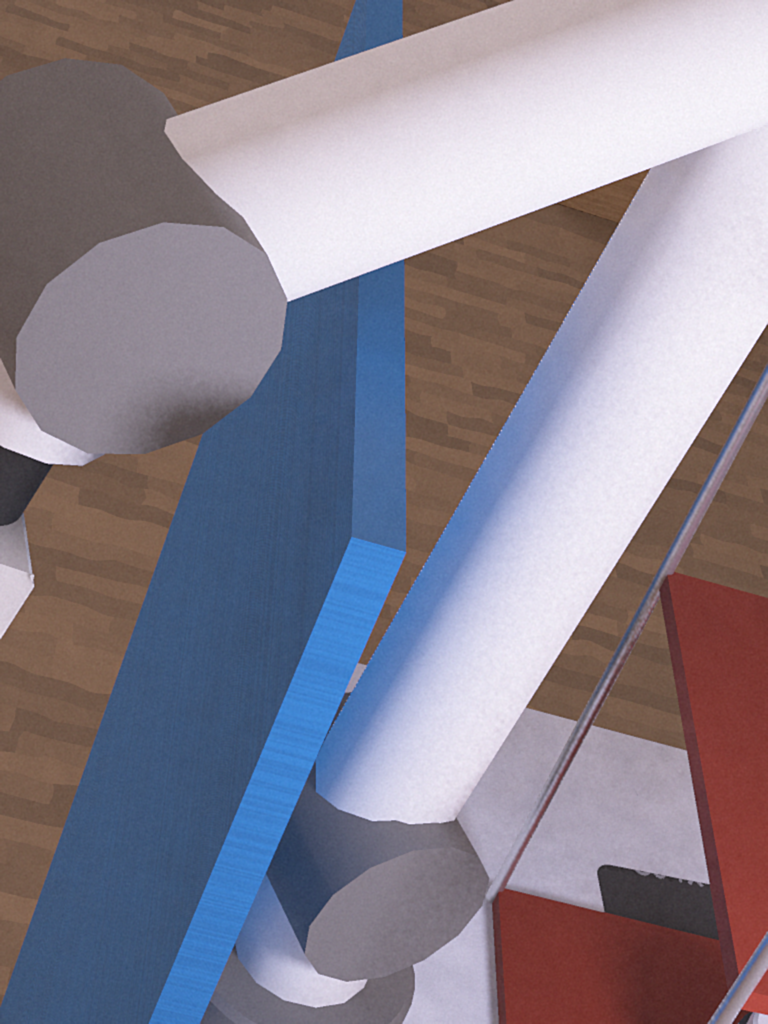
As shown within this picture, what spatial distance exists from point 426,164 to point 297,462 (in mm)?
174

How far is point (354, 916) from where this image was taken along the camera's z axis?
1.061 m

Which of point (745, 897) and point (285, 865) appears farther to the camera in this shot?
point (285, 865)

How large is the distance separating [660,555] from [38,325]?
2.422 metres

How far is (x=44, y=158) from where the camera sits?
2.464 ft

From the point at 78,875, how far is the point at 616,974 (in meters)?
0.343

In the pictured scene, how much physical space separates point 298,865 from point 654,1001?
0.301 m

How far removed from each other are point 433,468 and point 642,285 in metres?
2.163

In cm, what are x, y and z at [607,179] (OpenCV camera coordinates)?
(8.7, -13.0, 83.0)

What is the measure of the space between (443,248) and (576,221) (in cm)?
36.9

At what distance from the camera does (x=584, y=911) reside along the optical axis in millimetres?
1298

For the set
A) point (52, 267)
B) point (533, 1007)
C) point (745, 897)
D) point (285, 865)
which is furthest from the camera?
point (533, 1007)

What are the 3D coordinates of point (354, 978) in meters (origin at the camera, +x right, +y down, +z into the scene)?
(-0.015, 0.242, 1.100)

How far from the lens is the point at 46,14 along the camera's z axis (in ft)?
12.530

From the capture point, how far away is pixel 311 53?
4072mm

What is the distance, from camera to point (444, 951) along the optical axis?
4.098ft

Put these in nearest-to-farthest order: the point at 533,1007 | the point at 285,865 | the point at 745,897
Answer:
the point at 745,897, the point at 285,865, the point at 533,1007

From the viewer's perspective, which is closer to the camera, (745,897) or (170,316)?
(170,316)

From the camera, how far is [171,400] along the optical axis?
2.540 ft

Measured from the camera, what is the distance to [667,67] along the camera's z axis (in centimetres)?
80.3

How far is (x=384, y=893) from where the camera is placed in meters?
1.058

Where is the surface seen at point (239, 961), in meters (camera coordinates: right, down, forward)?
(-0.078, 0.242, 1.142)

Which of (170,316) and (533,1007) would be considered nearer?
(170,316)
